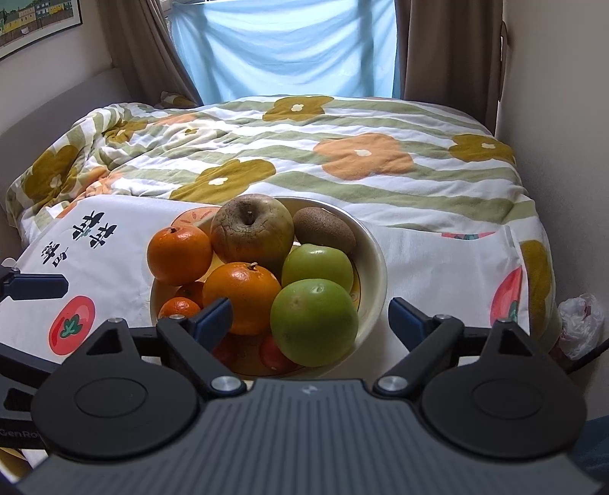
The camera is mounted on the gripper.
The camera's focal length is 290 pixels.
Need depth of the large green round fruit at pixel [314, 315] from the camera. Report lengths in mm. 150
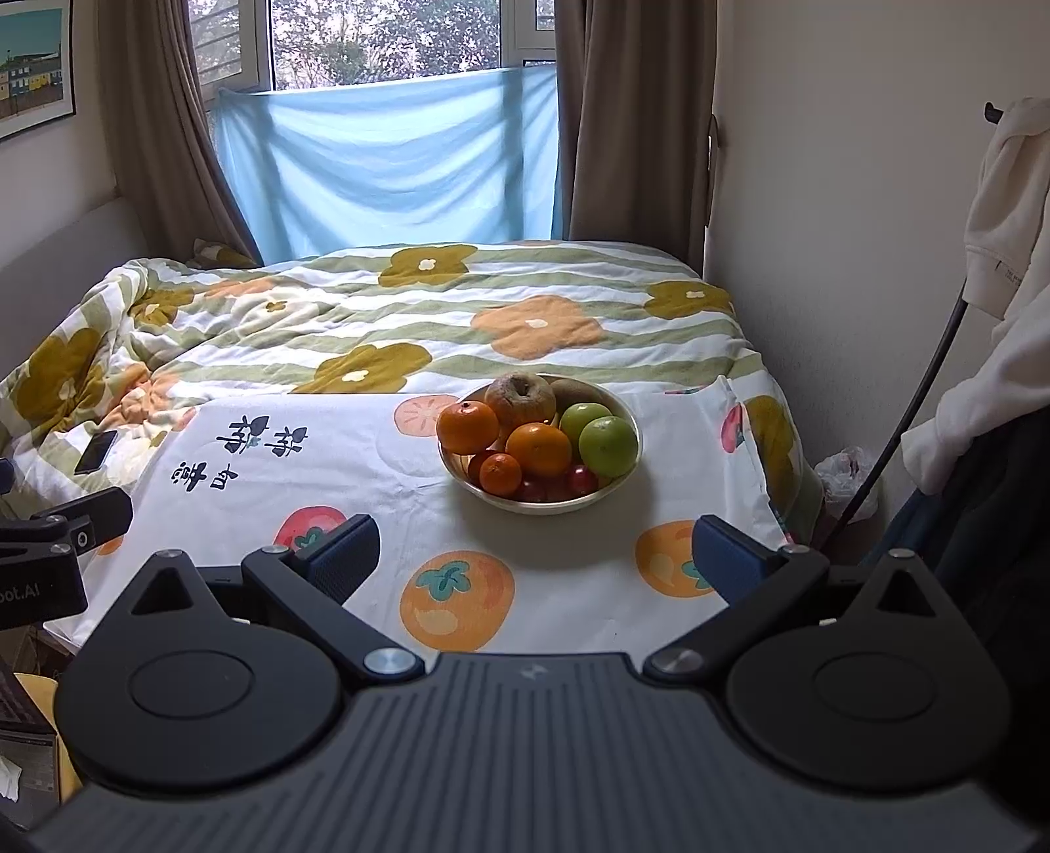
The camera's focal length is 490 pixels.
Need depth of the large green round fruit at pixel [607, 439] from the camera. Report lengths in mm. 419
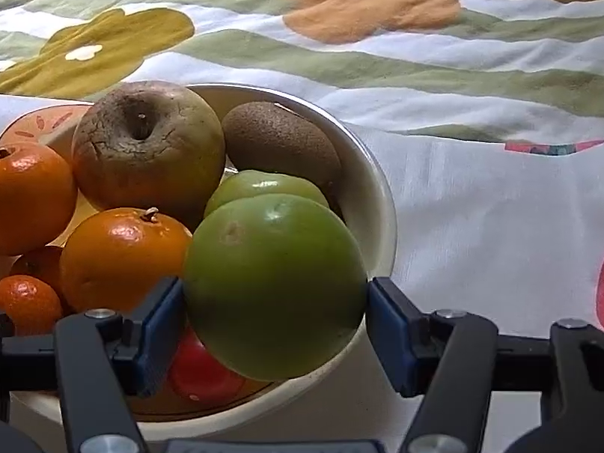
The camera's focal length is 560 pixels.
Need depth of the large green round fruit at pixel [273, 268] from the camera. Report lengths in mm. 123
